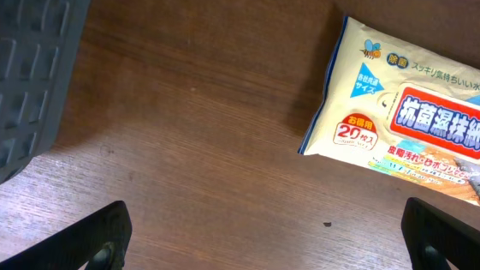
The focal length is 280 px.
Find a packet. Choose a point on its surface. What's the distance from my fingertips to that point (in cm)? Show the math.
Where the fingertips would meet: at (265, 214), depth ~ 9.5 cm
Packet: at (420, 119), depth ~ 25.4 cm
Ahead = object depth - fingertip depth = 25.4 - 9.5 = 15.9 cm
Right of the fingertips ~ 14.1 cm
Down from the fingertips ~ -3.1 cm
Total distance = sqrt(ahead**2 + right**2 + down**2) = sqrt(15.9**2 + 14.1**2 + (-3.1)**2) = 21.5 cm
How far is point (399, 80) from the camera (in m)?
0.253
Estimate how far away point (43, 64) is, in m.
0.220
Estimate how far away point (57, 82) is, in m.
0.250
